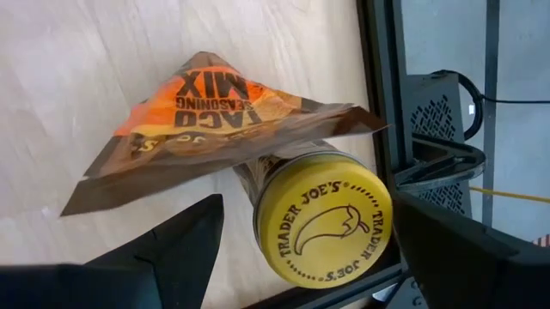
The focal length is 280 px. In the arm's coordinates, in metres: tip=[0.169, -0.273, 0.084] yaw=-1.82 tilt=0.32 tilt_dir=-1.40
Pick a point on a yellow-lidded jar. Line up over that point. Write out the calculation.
Yellow-lidded jar: at (324, 218)
Going straight down, the gripper lands at: (303, 202)
Gap right in the picture ≈ -0.001 m
Gap up in the picture ≈ 0.003 m
Picture right, in the arm's axes = (cos(yaw), sin(yaw)) = (cos(-1.82), sin(-1.82)) = (-0.247, -0.969)
Picture up, in the arm's axes = (-sin(yaw), cos(yaw)) = (0.969, -0.247)
Move = gap right × picture right + gap up × picture up = -0.001 × (-0.247, -0.969) + 0.003 × (0.969, -0.247) = (0.003, 0.000) m
Target = tip + move = (0.169, -0.273) + (0.003, 0.000) = (0.172, -0.273) m
Distance to move = √(0.003² + 0.000²) = 0.003 m
Lined up before moving (within 0.02 m)? 0.003 < 0.02, so yes
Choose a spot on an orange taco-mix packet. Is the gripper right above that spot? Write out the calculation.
Orange taco-mix packet: at (215, 120)
Going straight down, the gripper lands at: (303, 202)
Gap right in the picture ≈ -0.031 m
Gap up in the picture ≈ 0.033 m
Picture right, in the arm's axes = (cos(yaw), sin(yaw)) = (cos(-1.82), sin(-1.82)) = (-0.247, -0.969)
Picture up, in the arm's axes = (-sin(yaw), cos(yaw)) = (0.969, -0.247)
Move = gap right × picture right + gap up × picture up = -0.031 × (-0.247, -0.969) + 0.033 × (0.969, -0.247) = (0.040, 0.022) m
Target = tip + move = (0.169, -0.273) + (0.040, 0.022) = (0.209, -0.251) m
Distance to move = √(0.040² + 0.022²) = 0.046 m
Lined up (within 0.02 m)? 0.046 ≥ 0.02, so no
